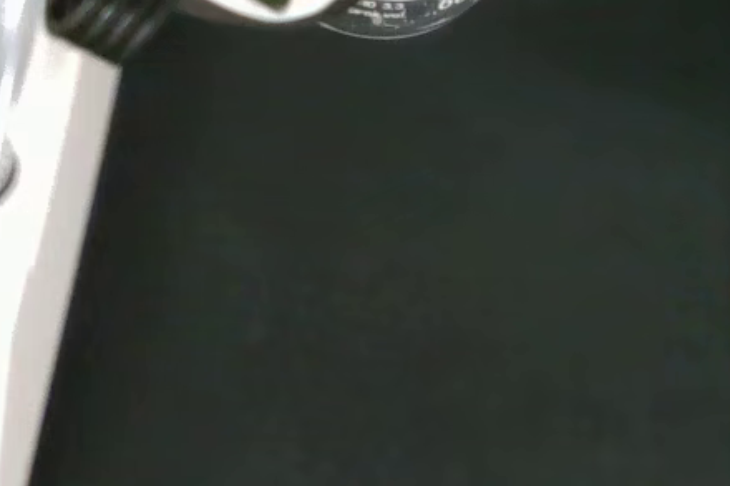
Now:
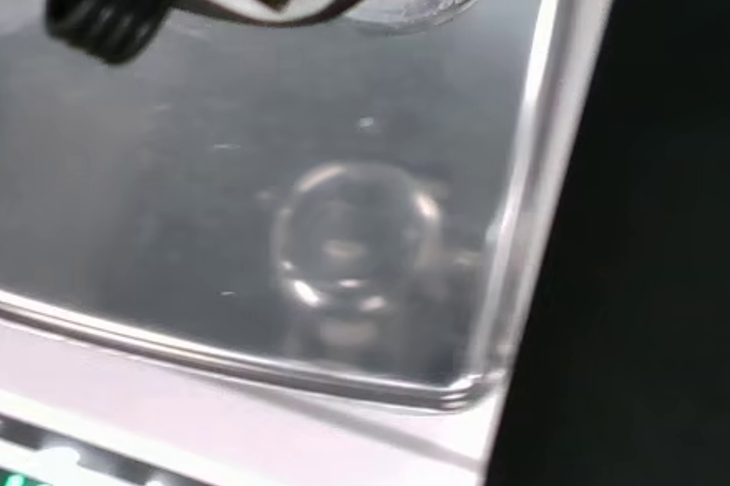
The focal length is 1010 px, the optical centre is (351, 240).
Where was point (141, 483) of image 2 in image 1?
out of view
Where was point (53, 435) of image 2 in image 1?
out of view
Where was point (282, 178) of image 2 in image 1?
out of view
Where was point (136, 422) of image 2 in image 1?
out of view
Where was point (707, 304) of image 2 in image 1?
[246, 114]
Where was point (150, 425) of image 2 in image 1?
out of view
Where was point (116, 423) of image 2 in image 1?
out of view
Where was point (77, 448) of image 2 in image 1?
out of view
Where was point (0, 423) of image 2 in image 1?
out of view
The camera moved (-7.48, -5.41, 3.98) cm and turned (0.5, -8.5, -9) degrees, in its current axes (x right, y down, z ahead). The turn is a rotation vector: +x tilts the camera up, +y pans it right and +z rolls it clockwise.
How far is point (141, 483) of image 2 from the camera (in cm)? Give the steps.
Same point in image 1: out of view, so can't triangulate
Depth by eye ~ 23.7 cm
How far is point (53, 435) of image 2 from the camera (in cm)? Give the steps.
Same point in image 1: out of view, so can't triangulate
Depth by eye ~ 24.0 cm
